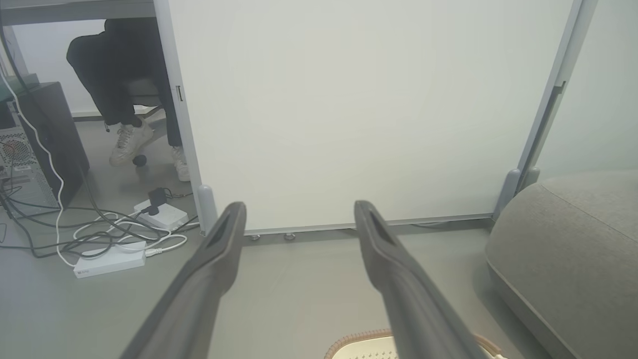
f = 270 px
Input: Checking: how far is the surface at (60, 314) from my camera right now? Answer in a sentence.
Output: It's about 63.0 centimetres away.
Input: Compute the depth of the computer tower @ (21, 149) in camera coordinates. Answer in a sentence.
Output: I'd estimate 86.8 centimetres.
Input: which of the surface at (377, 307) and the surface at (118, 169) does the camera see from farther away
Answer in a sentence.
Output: The farther one is the surface at (118, 169).
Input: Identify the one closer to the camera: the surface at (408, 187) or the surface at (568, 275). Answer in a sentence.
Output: The surface at (568, 275) is closer.
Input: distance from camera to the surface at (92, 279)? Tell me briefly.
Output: 73.9 centimetres.
